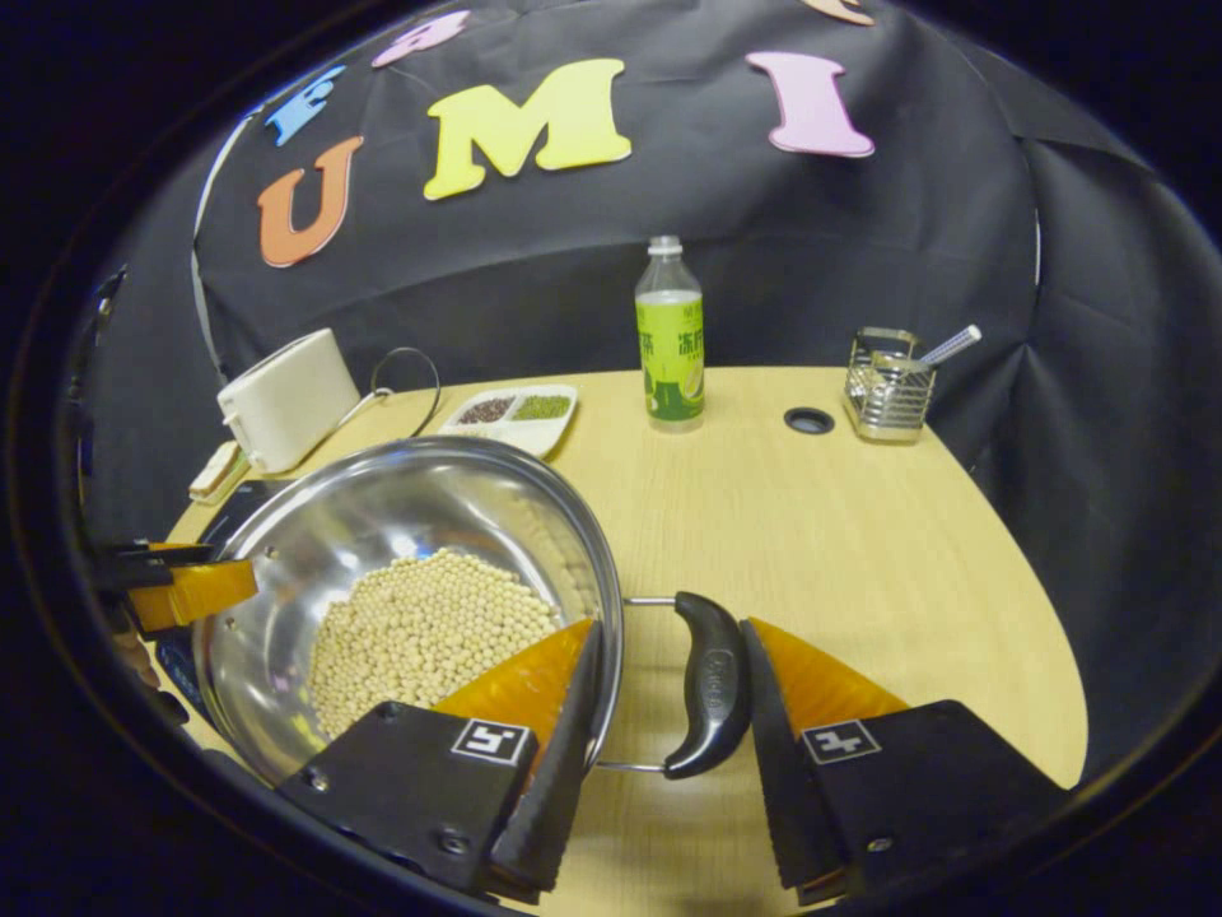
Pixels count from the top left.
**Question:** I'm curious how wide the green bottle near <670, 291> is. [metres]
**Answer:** The green bottle near <670, 291>: about 0.057m.

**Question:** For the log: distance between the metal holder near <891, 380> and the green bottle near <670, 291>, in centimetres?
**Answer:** roughly 22.5cm

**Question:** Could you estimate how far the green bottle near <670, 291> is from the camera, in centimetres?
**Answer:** The camera is 32.4cm from the green bottle near <670, 291>.

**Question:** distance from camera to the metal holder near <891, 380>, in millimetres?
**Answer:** 336mm, roughly.

